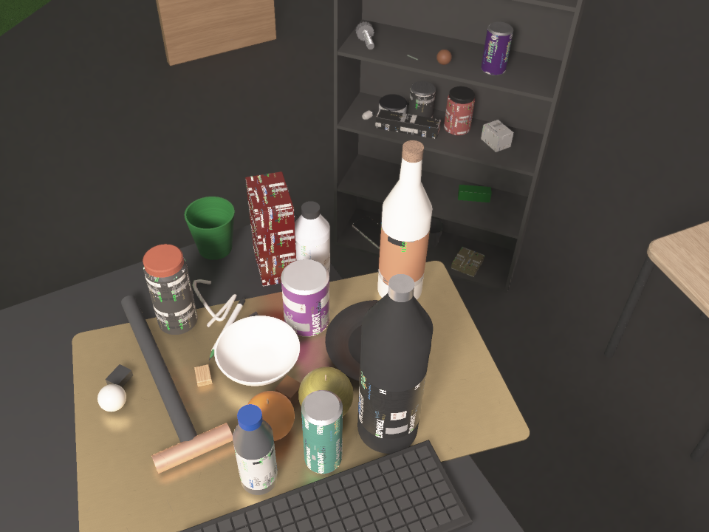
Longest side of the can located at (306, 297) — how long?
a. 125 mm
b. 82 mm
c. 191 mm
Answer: a. 125 mm
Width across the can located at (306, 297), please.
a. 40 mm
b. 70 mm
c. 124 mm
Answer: b. 70 mm
